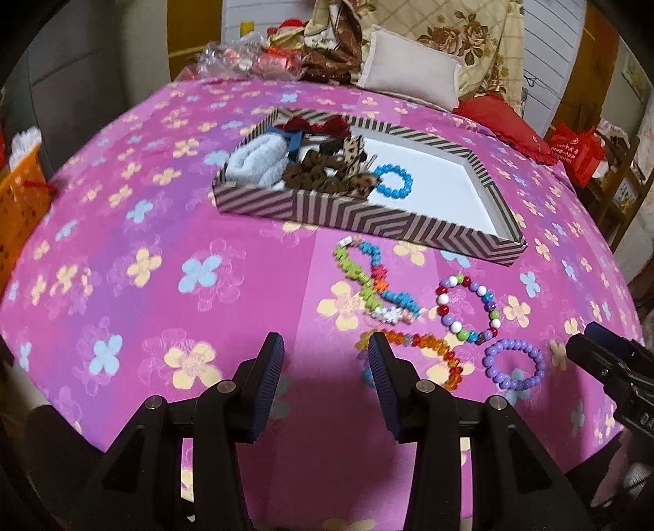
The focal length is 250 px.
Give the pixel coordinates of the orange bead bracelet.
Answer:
(433, 349)

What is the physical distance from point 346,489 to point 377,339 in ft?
0.337

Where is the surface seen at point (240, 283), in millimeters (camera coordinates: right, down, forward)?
(-68, 7, 188)

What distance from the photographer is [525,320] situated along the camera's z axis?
0.197 m

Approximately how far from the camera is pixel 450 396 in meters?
0.068

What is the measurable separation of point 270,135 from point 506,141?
0.753 m

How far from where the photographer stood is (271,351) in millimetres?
99

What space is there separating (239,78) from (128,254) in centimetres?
74.7

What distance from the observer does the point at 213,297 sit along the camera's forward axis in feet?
0.584

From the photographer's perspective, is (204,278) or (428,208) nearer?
(204,278)

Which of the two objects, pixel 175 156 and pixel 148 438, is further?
pixel 175 156

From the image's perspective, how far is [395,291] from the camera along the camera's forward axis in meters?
0.200

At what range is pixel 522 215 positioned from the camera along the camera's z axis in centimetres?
31.4

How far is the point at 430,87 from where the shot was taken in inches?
26.97

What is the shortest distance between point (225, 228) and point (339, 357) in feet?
0.506

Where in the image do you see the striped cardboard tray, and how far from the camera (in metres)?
(368, 218), 0.214 metres

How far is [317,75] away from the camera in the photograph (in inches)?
27.59

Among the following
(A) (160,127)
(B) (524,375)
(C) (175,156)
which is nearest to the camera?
(B) (524,375)

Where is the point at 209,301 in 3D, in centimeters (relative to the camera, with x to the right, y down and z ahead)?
(-8.9, 2.0, 17.6)
